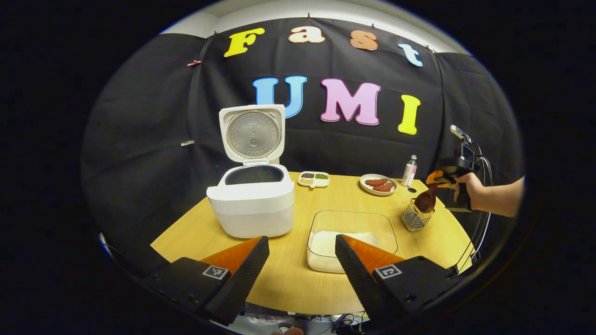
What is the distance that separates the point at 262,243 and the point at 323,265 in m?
0.224

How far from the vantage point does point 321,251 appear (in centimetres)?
33.0

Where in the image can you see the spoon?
[425,200]

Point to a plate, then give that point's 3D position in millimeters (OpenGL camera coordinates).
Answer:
(377,184), at (403, -79, -690)

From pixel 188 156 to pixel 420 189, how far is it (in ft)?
4.989

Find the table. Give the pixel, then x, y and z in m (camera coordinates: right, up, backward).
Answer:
(288, 279), at (-0.027, -0.295, -0.266)

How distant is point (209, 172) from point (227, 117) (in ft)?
2.289

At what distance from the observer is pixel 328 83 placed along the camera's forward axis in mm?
692

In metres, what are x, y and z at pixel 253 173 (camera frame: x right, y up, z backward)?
(-0.187, -0.013, -0.577)

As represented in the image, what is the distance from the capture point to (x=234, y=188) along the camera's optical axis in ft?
1.107

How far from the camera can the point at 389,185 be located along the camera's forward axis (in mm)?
670

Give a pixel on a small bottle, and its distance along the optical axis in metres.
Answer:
(409, 171), 0.635 metres

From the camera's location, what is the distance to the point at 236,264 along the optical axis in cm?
8.2

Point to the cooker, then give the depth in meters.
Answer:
[252, 197], 0.314 meters

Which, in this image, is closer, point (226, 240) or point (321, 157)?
point (226, 240)

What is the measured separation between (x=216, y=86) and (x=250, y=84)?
0.840 feet

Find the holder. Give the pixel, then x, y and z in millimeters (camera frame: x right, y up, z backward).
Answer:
(416, 217), at (399, -180, -367)

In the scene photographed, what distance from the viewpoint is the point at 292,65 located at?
66.5cm

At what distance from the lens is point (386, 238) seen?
350 mm

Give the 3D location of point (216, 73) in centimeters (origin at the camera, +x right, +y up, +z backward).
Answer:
(-56.3, 75.5, -67.8)

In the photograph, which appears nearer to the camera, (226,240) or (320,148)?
(226,240)

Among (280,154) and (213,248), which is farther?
(280,154)

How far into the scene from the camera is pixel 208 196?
0.315 m
